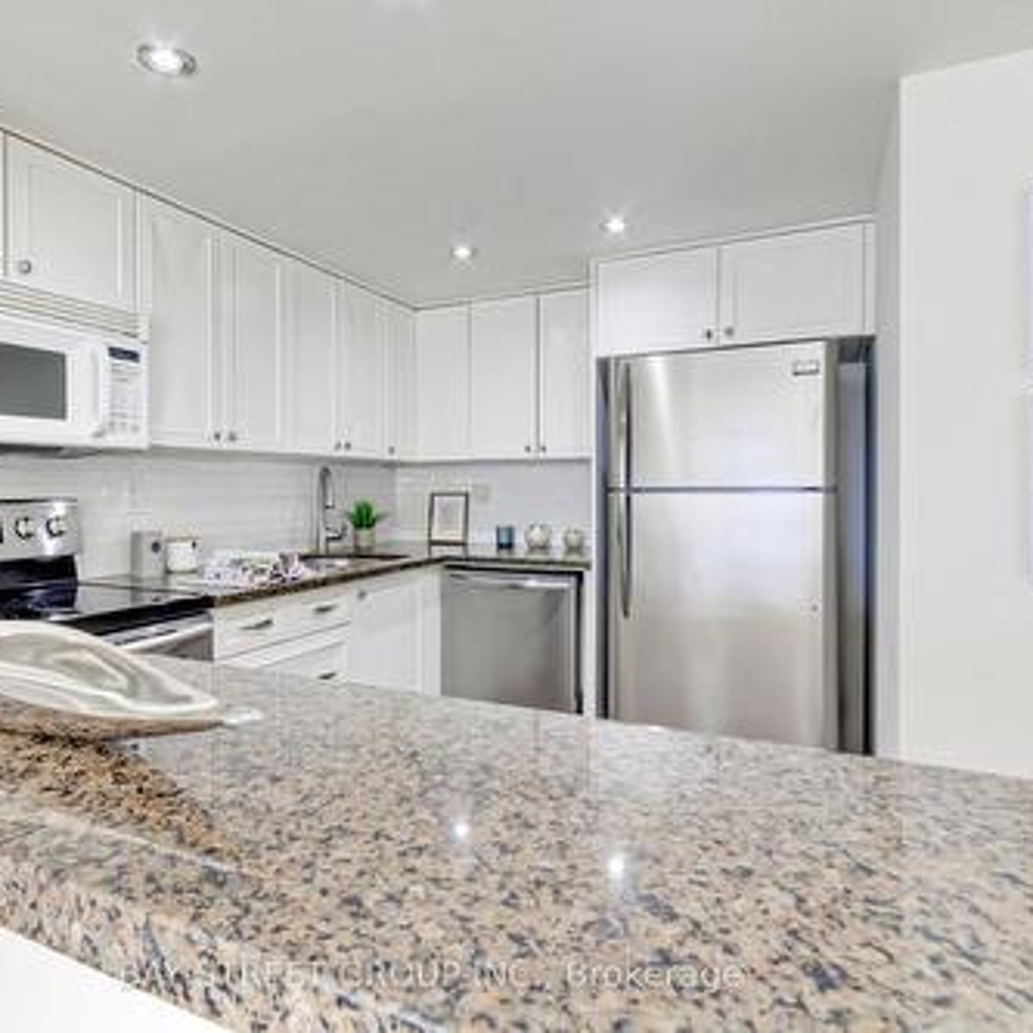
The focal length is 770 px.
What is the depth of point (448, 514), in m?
4.40
